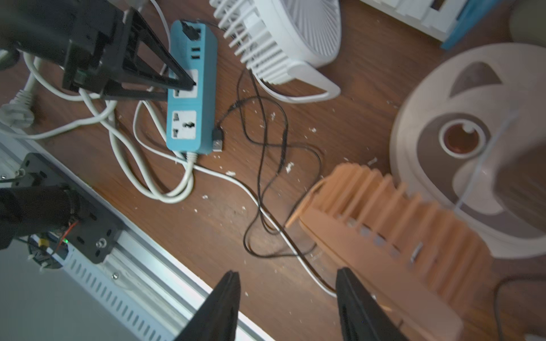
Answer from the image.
How far into the scene is the black USB plug at (x=190, y=30), counting from the camera? Answer: Looking through the camera, the black USB plug at (x=190, y=30) is about 240 mm away.
How far into the scene is the spot at (x=252, y=279), counting from the camera? Answer: Looking through the camera, the spot at (x=252, y=279) is about 260 mm away.
How far into the scene is the spot at (x=151, y=128), counting from the camera? Answer: Looking through the camera, the spot at (x=151, y=128) is about 289 mm away.
How far into the scene is the spot at (x=70, y=103), counting from the camera? Answer: Looking through the camera, the spot at (x=70, y=103) is about 318 mm away.
